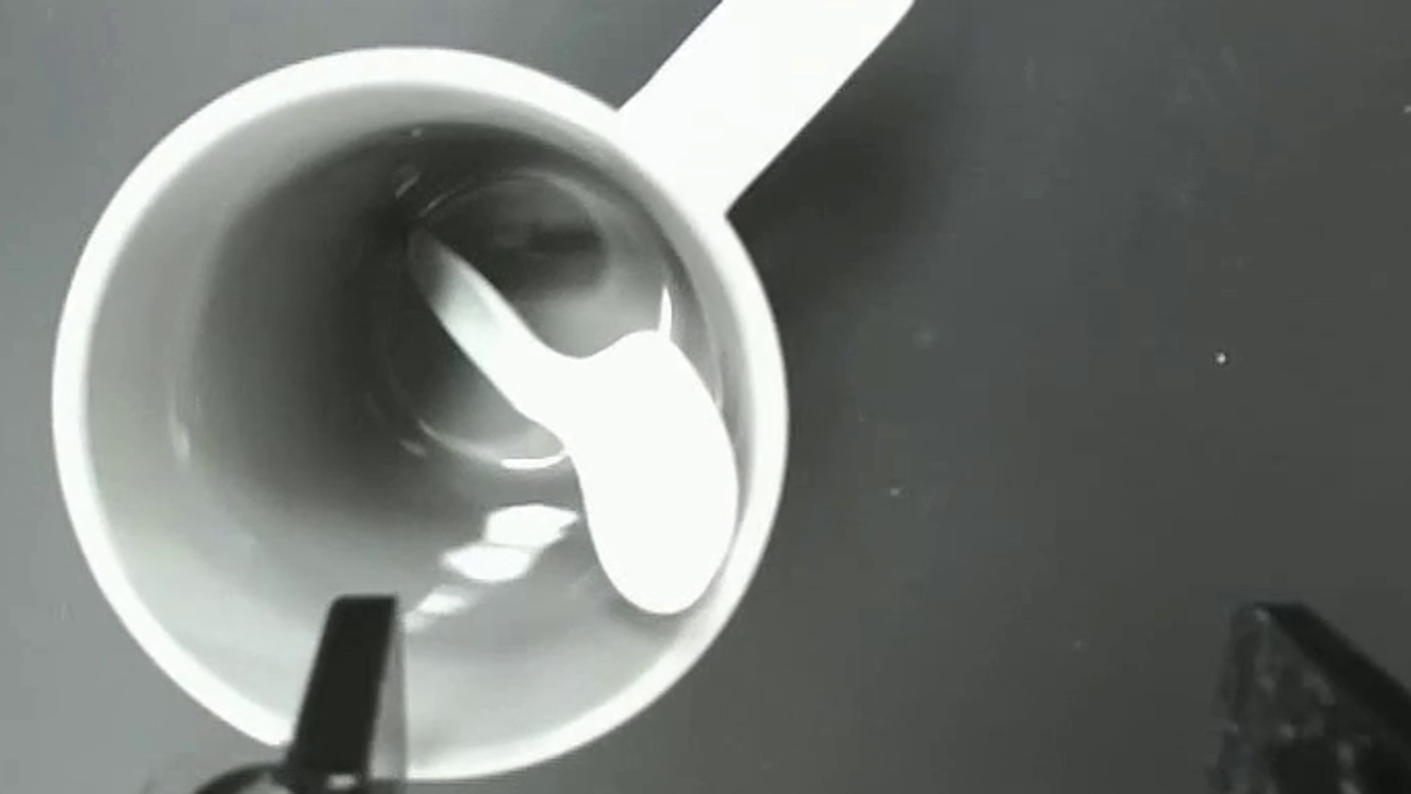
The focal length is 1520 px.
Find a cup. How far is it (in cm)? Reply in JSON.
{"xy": [302, 464], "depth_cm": 24.4}
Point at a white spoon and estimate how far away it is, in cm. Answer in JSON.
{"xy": [622, 406], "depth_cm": 18.7}
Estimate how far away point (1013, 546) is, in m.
0.300
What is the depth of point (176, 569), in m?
0.191
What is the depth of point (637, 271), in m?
0.289
